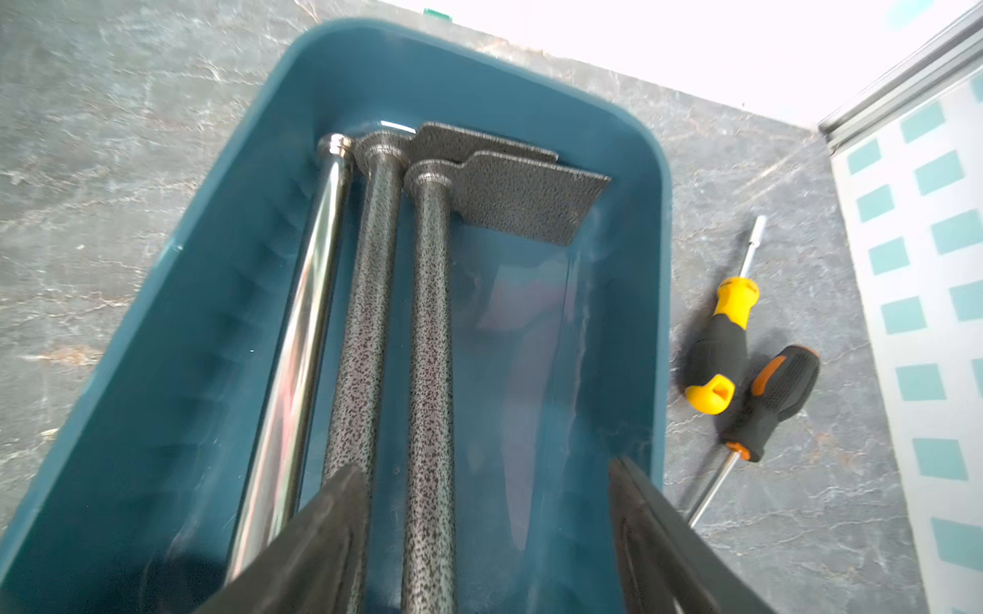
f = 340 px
Input: Where does the speckled small hoe sit relative to the end effector, in its frame, along all three axes?
A. right by 0 centimeters; up by 5 centimeters; forward by 18 centimeters
B. right by 0 centimeters; down by 5 centimeters; forward by 18 centimeters
Output: A
Input: If I'm looking through this camera, how far away is the teal storage box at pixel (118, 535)?
A. 15 centimeters
B. 22 centimeters
Output: A
Input: If the end effector should aim straight at the teal storage box, what in-plane move is needed?
A. left by 17 centimeters; up by 7 centimeters
B. right by 17 centimeters; down by 7 centimeters
C. left by 17 centimeters; down by 7 centimeters
D. right by 17 centimeters; up by 7 centimeters
Output: C
